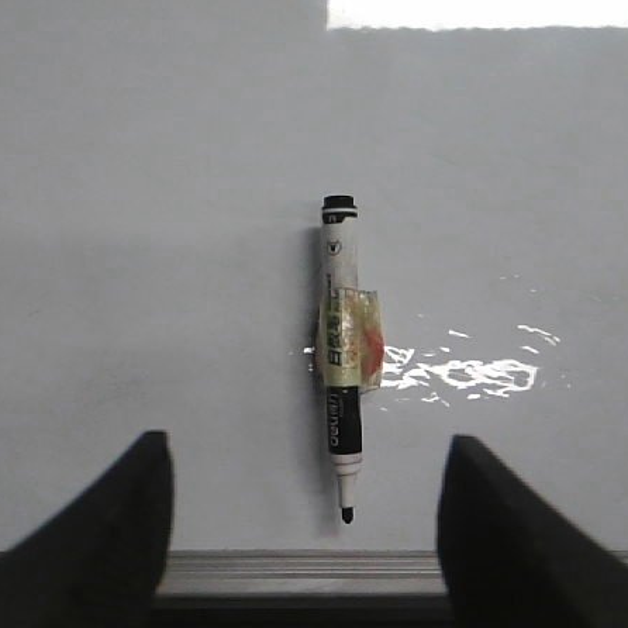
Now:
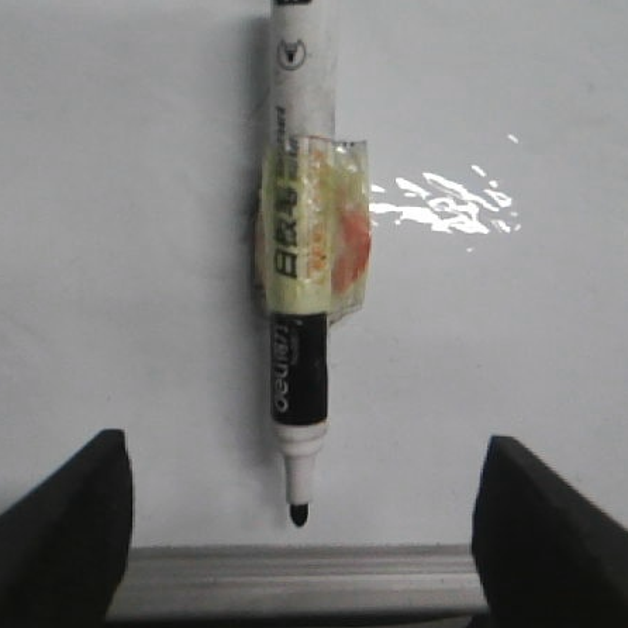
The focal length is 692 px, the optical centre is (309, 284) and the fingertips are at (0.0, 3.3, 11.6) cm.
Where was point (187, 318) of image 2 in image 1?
[276, 399]
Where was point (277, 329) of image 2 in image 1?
[330, 396]
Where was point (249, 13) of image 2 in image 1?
[310, 226]
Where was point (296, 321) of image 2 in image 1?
[342, 390]
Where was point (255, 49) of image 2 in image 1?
[314, 244]
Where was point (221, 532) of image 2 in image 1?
[298, 541]
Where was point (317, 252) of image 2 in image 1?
[352, 351]
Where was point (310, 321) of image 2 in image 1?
[350, 390]
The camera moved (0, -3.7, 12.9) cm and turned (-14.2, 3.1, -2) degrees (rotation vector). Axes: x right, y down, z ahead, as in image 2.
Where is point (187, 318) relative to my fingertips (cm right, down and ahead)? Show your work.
Match in image 1: (276, 399)
Lens distortion: small
With the camera's turn undone = (276, 399) rotated by (14.2, -3.1, 2) degrees = (238, 225)
Parallax in y = 225 − 318 = -93 px
Pixels from centre = 225 − 284 = -59 px
Depth = (focal length × move down − pixels from centre × move ahead) ÷ parallax = (692 × (-3.7) − (-59) × 12.9) ÷ (-93) = (-2560.4 − (-761.1)) ÷ (-93) = -1799.3 ÷ (-93) = 19.3 cm
Right of the camera = (x − centre x) × depth ÷ focal length = (187 − 309) × 19.3 ÷ 692 = -3.4 cm
Down from the camera = (y − centre y) × depth ÷ focal length = (318 − 284) × 19.3 ÷ 692 = 0.9 cm
Offset = (right, down, depth) − fingertips = (-3.4, 0.9, 19.3) − (0.0, 3.3, 11.6) = (-3.4, -2.4, 7.7) cm
If I closed now, would that point be between the fingertips? no
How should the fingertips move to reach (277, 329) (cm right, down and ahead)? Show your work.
Match in image 1: (330, 396)
Lens distortion: small
With the camera's turn undone = (330, 396) rotated by (14.2, -3.1, 2) degrees = (291, 223)
Parallax in y = 223 − 329 = -106 px
Pixels from centre = 223 − 284 = -61 px
Depth = (focal length × move down − pixels from centre × move ahead) ÷ parallax = (692 × (-3.7) − (-61) × 12.9) ÷ (-106) = (-2560.4 − (-786.9)) ÷ (-106) = -1773.5 ÷ (-106) = 16.7 cm
Right of the camera = (x − centre x) × depth ÷ focal length = (277 − 309) × 16.7 ÷ 692 = -0.8 cm
Down from the camera = (y − centre y) × depth ÷ focal length = (329 − 284) × 16.7 ÷ 692 = 1.1 cm
Offset = (right, down, depth) − fingertips = (-0.8, 1.1, 16.7) − (0.0, 3.3, 11.6) = (-0.8, -2.2, 5.1) cm
If I closed now, would that point be between the fingertips? no
